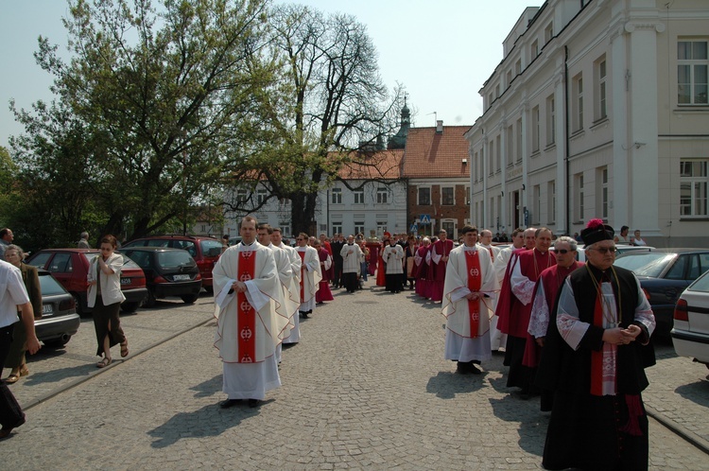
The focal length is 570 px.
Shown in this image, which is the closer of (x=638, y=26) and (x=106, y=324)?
(x=106, y=324)

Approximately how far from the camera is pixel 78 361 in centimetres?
855

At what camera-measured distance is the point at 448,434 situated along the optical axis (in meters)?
5.12

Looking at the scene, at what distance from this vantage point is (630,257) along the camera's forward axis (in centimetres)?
1005

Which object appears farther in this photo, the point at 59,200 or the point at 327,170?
the point at 327,170

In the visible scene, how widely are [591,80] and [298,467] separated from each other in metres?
20.0

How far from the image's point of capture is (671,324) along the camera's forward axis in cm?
906

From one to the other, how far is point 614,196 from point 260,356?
50.6 ft

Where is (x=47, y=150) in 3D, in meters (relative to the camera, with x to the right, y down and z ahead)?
(-11.38, -3.14, 21.17)

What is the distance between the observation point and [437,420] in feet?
18.2

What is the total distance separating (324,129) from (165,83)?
53.4ft

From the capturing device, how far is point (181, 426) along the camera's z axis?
18.0 feet

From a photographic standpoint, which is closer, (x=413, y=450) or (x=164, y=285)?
(x=413, y=450)

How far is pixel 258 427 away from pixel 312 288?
785cm

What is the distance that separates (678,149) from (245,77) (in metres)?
16.1

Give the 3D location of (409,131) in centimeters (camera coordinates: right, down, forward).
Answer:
(595, -1115, 6147)

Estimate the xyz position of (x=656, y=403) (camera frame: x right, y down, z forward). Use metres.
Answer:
(3.23, 1.79, 6.10)

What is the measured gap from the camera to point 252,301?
20.7ft

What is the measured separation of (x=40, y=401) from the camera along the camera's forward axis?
640cm

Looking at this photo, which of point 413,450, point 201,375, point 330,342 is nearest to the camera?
point 413,450

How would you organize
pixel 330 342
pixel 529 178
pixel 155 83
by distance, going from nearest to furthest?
pixel 330 342 → pixel 155 83 → pixel 529 178

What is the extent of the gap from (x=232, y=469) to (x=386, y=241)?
17.7m

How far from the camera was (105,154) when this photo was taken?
68.2ft
